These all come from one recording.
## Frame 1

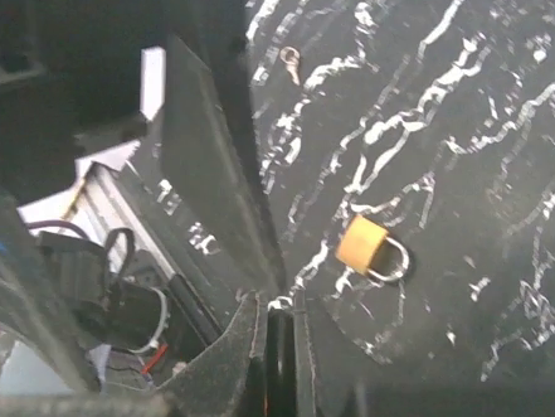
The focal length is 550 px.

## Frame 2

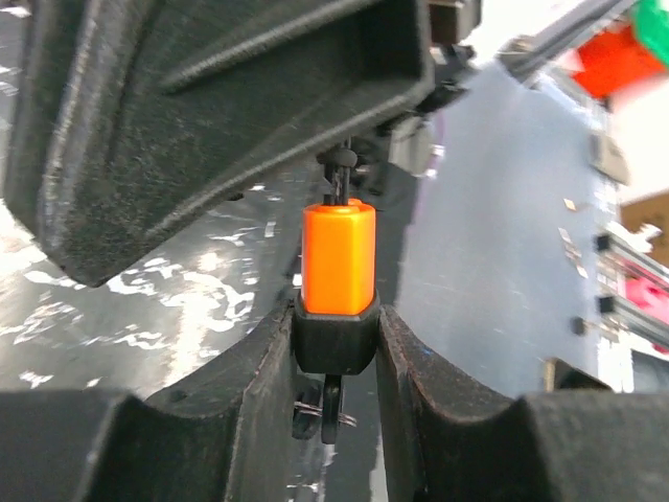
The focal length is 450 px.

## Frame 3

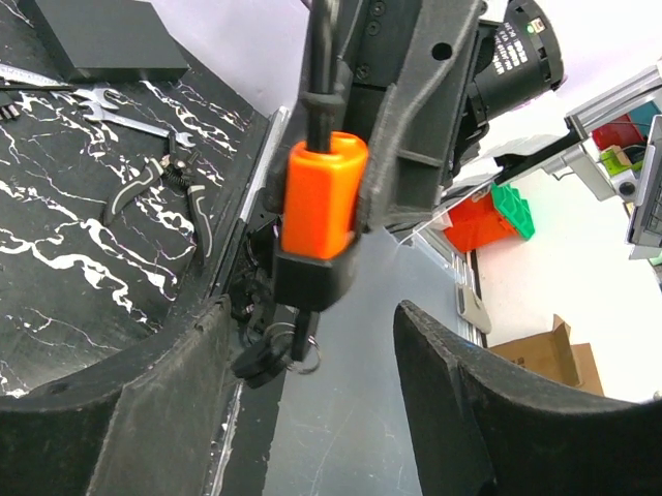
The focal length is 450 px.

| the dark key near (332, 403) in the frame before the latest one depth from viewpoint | 12.3 centimeters |
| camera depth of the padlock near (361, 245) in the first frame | 39.1 centimeters |
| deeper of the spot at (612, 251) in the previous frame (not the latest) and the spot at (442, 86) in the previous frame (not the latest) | the spot at (612, 251) in the previous frame (not the latest) |
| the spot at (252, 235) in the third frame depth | 54.7 centimeters |
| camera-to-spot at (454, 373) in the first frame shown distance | 32.4 centimeters |
